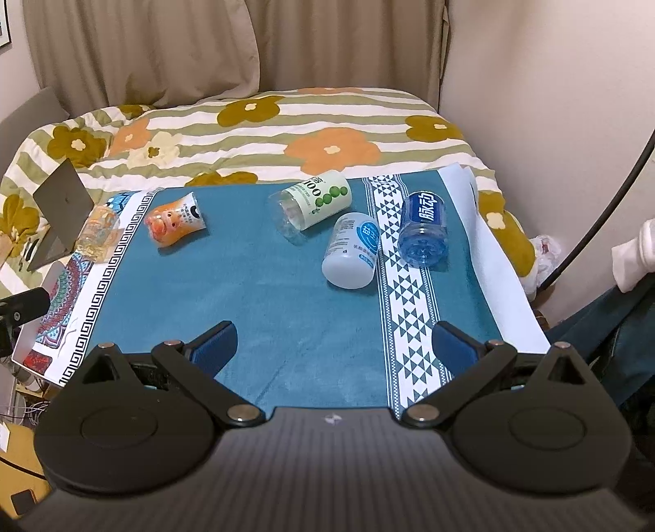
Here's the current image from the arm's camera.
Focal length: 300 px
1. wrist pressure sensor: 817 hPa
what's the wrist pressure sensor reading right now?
the wrist pressure sensor reads 817 hPa.
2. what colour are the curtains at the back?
beige
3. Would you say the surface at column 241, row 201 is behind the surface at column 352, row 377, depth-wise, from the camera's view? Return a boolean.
True
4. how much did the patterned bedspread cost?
can't tell from the photo
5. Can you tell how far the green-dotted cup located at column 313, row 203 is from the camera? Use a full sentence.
The green-dotted cup located at column 313, row 203 is at a depth of 39.5 centimeters.
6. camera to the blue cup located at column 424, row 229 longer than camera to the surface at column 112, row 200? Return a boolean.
False
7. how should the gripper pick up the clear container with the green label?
gently, so it doesn't get crushed
